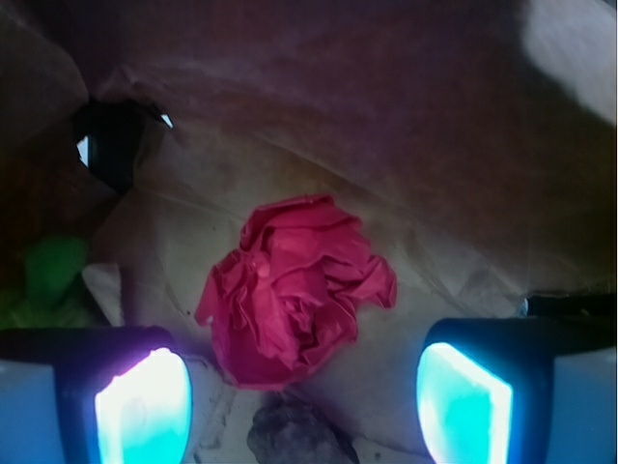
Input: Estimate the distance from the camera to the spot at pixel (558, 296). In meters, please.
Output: 0.095 m.
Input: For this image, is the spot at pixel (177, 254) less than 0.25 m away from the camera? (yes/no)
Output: Yes.
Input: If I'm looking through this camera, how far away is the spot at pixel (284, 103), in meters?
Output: 0.085 m.
